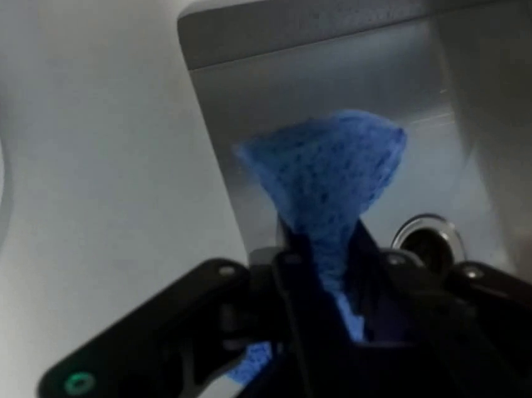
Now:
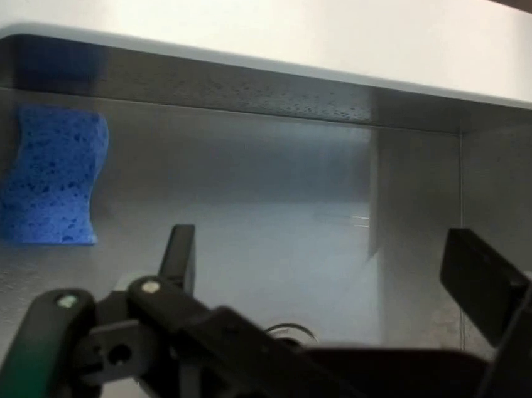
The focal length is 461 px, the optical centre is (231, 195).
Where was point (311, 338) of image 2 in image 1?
[444, 224]
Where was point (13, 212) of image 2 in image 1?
hidden
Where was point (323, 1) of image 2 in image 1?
out of view
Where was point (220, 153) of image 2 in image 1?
[318, 82]
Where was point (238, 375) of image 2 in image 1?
on the gripper
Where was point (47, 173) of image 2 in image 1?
hidden
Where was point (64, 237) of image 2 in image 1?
hidden
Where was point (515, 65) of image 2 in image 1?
out of view
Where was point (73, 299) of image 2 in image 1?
on the gripper
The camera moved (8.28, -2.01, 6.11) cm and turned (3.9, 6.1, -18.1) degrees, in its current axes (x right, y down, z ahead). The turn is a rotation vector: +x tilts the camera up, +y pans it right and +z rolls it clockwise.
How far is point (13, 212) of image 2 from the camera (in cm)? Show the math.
Match in image 1: hidden, so can't triangulate
Depth ≈ 36.4 cm
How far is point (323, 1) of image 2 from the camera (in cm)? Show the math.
Match in image 1: out of view, so can't triangulate
Depth ≈ 30.5 cm
